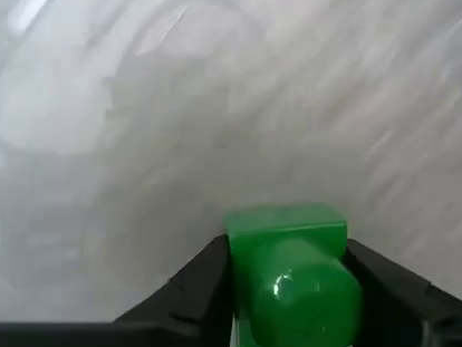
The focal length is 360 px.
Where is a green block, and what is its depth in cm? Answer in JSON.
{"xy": [298, 290], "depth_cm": 7.4}
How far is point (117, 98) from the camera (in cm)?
9.1
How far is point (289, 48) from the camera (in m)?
0.097
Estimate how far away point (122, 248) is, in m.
0.101
